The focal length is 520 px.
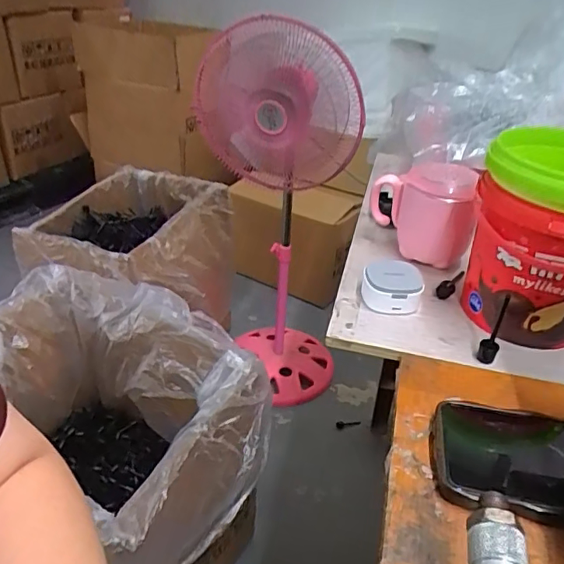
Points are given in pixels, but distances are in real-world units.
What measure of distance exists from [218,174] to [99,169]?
0.668 meters

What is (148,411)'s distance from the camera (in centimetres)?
87.6

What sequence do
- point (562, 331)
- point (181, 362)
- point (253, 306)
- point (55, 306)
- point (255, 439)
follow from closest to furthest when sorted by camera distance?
point (562, 331) → point (255, 439) → point (181, 362) → point (55, 306) → point (253, 306)

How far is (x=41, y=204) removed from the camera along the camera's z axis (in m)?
2.215

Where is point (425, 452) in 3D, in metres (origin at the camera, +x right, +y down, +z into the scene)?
(0.095, 0.113, 0.344)

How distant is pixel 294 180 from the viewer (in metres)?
1.128

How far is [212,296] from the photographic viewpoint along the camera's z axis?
1310 mm

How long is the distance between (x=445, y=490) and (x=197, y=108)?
0.938 m

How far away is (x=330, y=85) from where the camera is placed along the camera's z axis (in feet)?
3.078

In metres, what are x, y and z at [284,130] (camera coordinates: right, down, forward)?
(0.005, -0.297, 1.027)

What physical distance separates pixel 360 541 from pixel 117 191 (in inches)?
41.02

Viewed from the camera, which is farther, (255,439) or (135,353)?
(135,353)

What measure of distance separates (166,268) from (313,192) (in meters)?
0.785

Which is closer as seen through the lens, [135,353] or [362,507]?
[135,353]

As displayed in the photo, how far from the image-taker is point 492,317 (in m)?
0.457

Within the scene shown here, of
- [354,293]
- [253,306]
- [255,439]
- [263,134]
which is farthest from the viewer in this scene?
[253,306]

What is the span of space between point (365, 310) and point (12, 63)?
2.164 meters

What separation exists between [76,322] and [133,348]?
0.159m

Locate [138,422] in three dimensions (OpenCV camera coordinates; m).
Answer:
(-0.281, 0.274, 1.016)

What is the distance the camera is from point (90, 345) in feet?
3.003

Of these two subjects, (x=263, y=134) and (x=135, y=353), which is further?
(x=263, y=134)

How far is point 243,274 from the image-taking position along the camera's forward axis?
1828 millimetres

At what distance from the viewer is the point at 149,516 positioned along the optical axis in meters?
0.563
